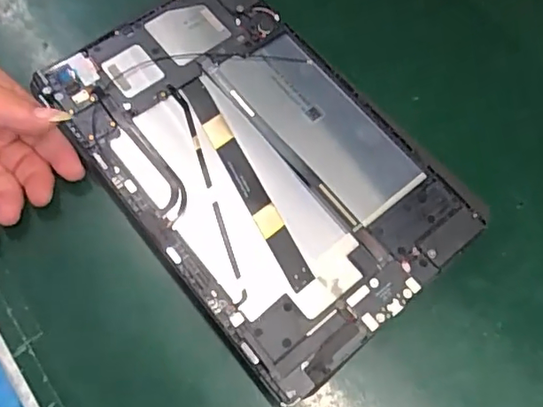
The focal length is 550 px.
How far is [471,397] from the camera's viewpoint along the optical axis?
0.991 ft

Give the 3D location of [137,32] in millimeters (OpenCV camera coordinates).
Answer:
(-85, -109, 349)

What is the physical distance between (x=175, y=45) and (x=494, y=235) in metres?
0.229

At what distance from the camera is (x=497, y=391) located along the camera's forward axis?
0.992 ft

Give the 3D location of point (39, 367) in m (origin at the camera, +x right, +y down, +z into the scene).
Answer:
(-0.124, 0.088, 0.301)

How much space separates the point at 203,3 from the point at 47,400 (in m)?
0.253

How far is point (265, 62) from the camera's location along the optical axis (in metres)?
0.345

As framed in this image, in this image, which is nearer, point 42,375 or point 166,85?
point 42,375

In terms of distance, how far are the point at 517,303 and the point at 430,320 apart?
5.3 centimetres

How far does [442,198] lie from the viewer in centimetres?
31.2

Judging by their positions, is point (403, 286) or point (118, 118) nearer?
point (403, 286)

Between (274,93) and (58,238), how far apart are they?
0.155 meters

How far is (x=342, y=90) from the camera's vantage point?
0.336 meters

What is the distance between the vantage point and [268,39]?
1.146 feet

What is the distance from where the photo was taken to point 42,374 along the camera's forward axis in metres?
0.298

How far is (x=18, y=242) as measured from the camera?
0.323 metres

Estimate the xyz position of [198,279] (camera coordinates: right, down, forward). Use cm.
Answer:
(-3.8, 4.0, 29.4)

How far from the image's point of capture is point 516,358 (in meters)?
0.308

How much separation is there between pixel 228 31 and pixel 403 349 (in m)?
0.219

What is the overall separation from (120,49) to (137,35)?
0.046 ft
